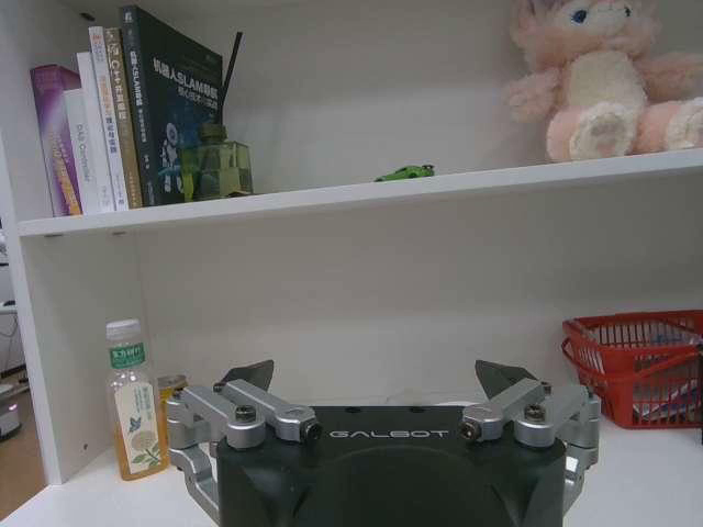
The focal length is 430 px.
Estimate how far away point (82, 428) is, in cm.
60.8
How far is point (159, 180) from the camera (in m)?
0.568
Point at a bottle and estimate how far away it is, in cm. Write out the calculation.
Location: (140, 438)
Edges: (120, 321), (145, 476)
Apparent span = sqrt((145 - 120)^2 + (476 - 321)^2) = 157 px
Physical span ≈ 20.6 cm
Depth = focal length * physical span / apparent span = 430 * 20.6 / 157 = 56.4 cm
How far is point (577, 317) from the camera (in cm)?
70.8
